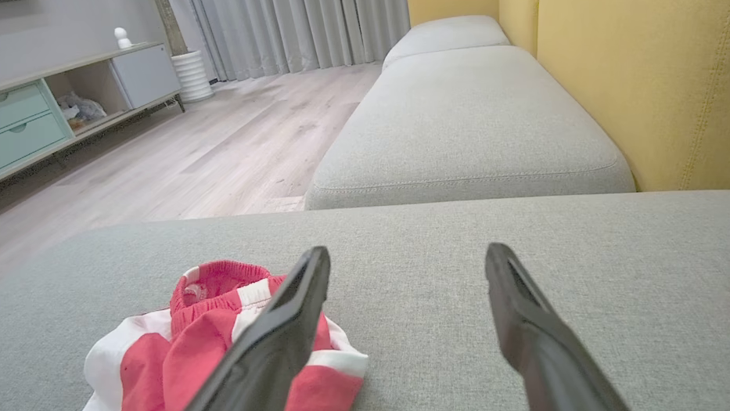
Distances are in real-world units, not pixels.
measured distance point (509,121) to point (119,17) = 3.22 m
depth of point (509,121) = 0.72 m
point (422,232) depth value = 0.42 m
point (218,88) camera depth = 3.71 m
